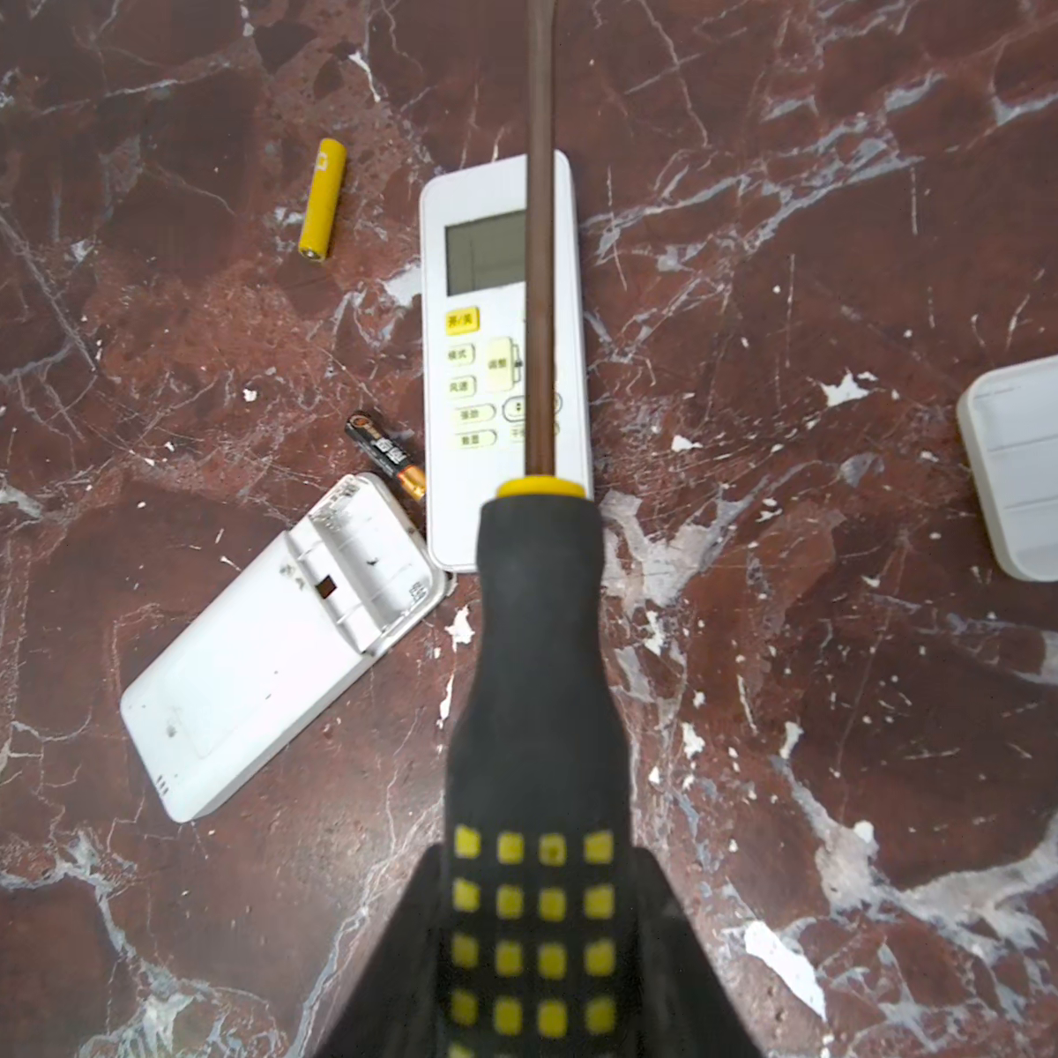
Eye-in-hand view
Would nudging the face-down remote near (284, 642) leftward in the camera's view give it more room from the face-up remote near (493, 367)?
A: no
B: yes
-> B
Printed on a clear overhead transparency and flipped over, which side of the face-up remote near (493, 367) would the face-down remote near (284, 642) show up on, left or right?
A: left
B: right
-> B
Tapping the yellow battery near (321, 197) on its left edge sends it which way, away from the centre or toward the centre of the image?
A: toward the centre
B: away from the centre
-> A
